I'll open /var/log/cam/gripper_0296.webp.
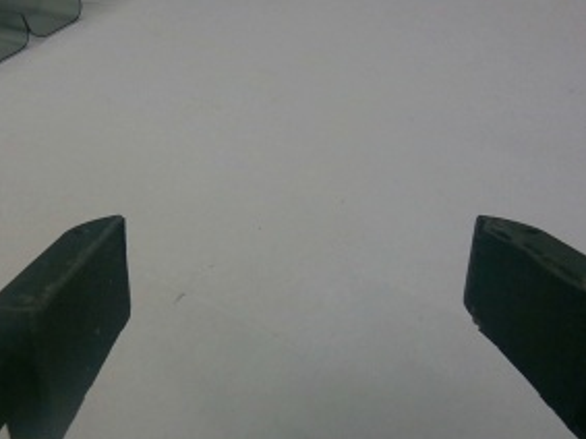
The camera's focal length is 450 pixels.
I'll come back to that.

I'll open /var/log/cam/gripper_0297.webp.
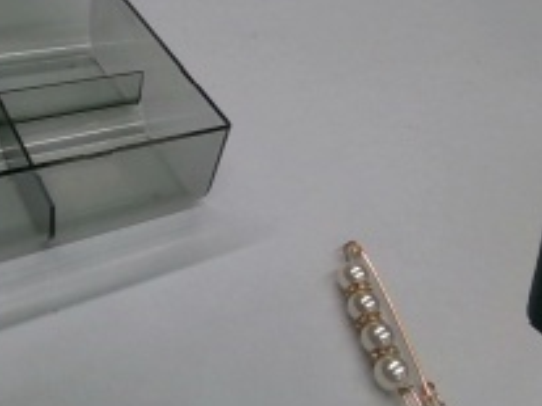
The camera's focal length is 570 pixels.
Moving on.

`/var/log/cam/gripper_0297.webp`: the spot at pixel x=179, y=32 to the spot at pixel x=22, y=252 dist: 167mm.
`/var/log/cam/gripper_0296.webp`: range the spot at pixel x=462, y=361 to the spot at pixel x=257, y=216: 101mm.
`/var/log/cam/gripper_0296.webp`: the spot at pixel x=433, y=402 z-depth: 143mm.
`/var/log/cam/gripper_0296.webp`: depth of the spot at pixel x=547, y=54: 294mm.
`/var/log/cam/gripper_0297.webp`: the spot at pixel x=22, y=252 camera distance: 178mm.
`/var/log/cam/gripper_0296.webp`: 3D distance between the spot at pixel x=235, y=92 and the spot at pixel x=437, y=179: 141mm.
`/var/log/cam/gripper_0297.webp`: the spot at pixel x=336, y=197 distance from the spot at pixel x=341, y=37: 145mm.
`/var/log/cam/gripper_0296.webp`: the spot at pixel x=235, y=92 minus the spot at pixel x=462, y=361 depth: 135mm.
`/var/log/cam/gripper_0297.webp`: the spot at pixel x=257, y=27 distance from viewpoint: 330mm.
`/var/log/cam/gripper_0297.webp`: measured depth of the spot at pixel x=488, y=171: 290mm.
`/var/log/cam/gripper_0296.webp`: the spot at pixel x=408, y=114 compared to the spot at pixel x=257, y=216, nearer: The spot at pixel x=257, y=216.
